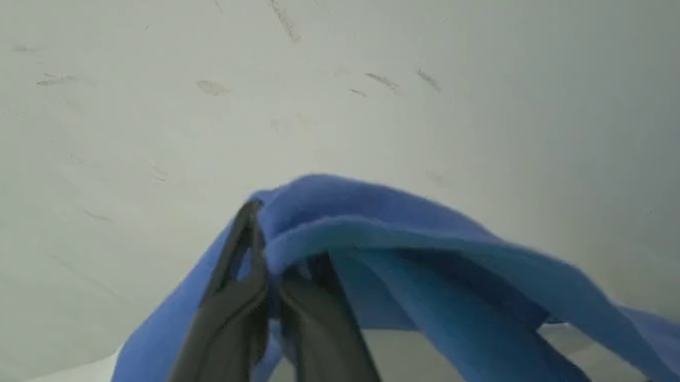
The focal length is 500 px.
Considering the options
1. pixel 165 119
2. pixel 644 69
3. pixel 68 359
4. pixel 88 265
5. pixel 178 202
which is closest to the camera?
pixel 644 69

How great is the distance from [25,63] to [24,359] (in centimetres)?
63.8

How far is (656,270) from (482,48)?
19.7 cm

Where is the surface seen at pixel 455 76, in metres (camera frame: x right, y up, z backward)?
(0.051, 0.052, -0.233)

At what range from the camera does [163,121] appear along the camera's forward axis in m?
0.28

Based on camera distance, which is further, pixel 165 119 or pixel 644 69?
pixel 165 119

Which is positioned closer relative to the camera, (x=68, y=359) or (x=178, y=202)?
(x=178, y=202)

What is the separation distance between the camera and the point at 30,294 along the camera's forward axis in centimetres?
51.7

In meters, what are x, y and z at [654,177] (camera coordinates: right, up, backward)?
(0.154, 0.007, -0.268)

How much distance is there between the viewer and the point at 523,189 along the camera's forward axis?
28.6 cm

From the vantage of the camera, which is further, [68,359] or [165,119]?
[68,359]

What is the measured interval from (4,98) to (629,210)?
36.6cm

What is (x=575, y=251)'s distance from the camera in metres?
0.32

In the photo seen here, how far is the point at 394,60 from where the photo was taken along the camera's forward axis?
0.23 metres

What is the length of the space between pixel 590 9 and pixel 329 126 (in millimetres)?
127

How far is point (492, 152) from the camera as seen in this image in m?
0.27

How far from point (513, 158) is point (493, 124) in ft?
0.09

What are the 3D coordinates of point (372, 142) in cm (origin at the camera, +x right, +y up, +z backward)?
(1.7, 2.6, -27.2)

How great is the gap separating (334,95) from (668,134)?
0.15 metres

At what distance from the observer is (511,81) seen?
0.760ft

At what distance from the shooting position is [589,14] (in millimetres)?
203

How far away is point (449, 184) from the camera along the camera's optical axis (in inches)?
11.44

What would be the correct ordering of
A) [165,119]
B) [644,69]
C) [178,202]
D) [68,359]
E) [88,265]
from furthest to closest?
1. [68,359]
2. [88,265]
3. [178,202]
4. [165,119]
5. [644,69]
